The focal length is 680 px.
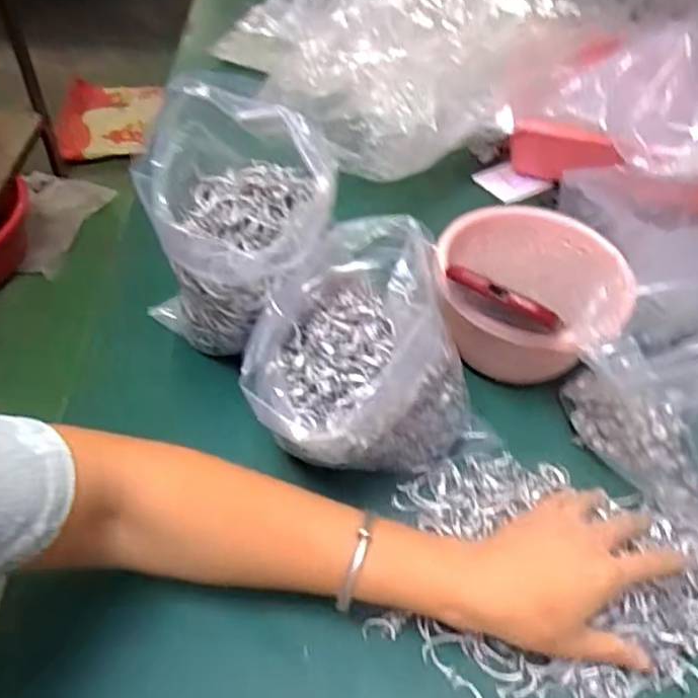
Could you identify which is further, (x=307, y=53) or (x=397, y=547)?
(x=307, y=53)

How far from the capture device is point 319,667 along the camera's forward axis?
15.88 inches

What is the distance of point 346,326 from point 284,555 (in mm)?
150

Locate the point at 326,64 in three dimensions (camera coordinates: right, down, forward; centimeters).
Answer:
(-2.5, -30.3, 72.9)

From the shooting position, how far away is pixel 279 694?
390 millimetres

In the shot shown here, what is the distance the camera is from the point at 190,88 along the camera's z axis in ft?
1.496

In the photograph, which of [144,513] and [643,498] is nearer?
[144,513]

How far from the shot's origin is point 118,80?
206.5cm

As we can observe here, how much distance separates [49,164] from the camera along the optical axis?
1823 millimetres

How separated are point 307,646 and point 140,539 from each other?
0.129 meters

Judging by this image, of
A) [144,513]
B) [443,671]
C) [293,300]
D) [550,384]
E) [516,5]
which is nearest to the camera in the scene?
[144,513]

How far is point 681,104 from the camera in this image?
2.036 ft

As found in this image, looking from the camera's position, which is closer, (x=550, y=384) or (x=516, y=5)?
(x=550, y=384)

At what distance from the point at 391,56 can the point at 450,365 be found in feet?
1.216

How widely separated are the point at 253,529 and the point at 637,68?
1.750 feet

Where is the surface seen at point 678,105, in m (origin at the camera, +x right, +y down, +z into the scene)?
(0.289, -0.214, 0.620)

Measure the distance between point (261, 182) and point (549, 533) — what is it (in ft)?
0.955

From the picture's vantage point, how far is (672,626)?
0.429m

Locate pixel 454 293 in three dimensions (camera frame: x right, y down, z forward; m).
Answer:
(0.074, -0.039, 0.489)

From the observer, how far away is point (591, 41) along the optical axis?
73.5 centimetres

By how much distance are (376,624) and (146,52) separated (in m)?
2.115

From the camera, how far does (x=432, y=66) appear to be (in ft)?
2.126

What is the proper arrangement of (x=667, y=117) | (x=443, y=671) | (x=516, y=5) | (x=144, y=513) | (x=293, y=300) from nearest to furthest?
(x=144, y=513) → (x=443, y=671) → (x=293, y=300) → (x=667, y=117) → (x=516, y=5)
